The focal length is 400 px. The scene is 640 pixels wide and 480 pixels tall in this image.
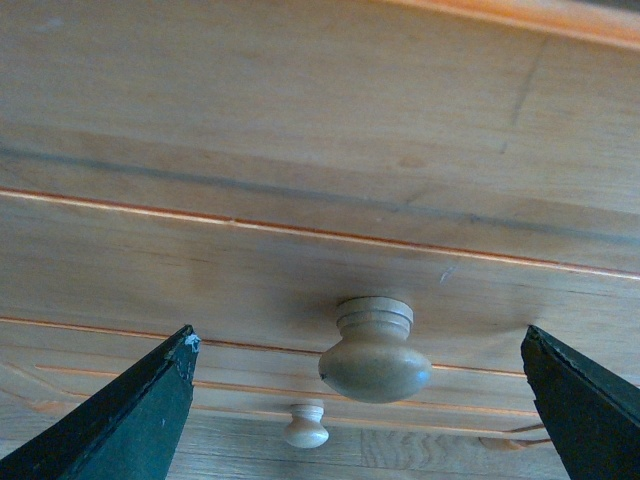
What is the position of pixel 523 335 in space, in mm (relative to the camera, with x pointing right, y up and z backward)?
(54, -24, -106)

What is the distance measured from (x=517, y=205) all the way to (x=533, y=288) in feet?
0.10

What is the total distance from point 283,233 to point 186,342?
1.48 inches

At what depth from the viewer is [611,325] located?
3.83 inches

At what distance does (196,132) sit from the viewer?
0.179 ft

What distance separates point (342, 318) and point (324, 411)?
15.2 centimetres

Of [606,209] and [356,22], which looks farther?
[606,209]

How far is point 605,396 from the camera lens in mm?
72

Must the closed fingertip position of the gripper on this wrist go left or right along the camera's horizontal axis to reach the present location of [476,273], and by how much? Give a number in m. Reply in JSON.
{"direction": "right", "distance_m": 0.023}

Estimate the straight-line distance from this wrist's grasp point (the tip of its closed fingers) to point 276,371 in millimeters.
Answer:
62

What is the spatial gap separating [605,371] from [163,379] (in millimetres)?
88

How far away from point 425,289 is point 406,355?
0.048 feet

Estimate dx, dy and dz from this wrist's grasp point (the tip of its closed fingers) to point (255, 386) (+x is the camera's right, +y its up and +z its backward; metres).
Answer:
(-0.037, -0.041, -0.079)

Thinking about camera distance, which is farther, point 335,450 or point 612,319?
point 335,450

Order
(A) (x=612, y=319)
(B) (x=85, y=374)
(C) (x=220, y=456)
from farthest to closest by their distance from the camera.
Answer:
1. (C) (x=220, y=456)
2. (B) (x=85, y=374)
3. (A) (x=612, y=319)

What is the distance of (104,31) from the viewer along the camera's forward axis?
44 mm

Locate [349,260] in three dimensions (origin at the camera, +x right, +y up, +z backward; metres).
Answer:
(0.006, -0.003, -0.078)

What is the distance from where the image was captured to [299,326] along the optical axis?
0.11 meters

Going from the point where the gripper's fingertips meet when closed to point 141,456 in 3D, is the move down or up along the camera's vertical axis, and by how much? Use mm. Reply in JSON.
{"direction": "down", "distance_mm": 17}

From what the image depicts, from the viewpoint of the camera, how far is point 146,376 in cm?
7.7

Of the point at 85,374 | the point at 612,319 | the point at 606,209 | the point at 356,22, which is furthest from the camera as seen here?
the point at 85,374

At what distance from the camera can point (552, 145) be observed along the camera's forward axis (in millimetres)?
52

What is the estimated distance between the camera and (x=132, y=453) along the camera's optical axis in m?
0.07

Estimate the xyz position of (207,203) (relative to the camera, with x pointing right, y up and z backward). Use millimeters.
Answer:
(-19, 7, -66)

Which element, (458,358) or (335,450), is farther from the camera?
(335,450)

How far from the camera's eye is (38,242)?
7.7cm

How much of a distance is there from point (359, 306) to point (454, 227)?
31 millimetres
